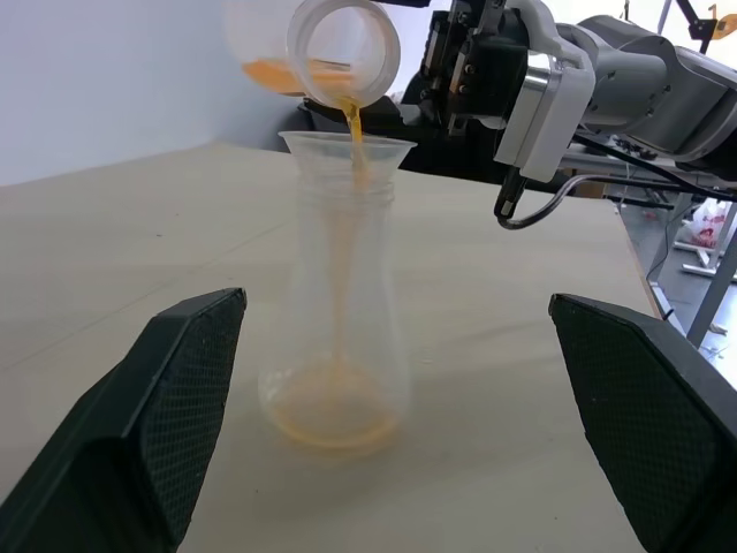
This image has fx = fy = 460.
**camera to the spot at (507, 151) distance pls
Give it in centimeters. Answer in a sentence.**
Measured from the camera, the spot at (507, 151) is 19.8 cm away.

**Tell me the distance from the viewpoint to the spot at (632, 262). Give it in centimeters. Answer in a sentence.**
The estimated depth of the spot at (632, 262) from the camera is 49.9 cm.

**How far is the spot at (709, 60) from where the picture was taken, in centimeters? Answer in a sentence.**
The distance from the camera to the spot at (709, 60) is 25.3 cm.

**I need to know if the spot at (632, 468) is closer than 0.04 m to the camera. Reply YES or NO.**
NO.

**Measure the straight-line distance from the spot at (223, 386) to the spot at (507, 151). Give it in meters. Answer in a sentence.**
In the real scene, the spot at (223, 386) and the spot at (507, 151) are separated by 0.161 m, point to point.

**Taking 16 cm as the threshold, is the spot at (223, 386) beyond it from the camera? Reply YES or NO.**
NO.

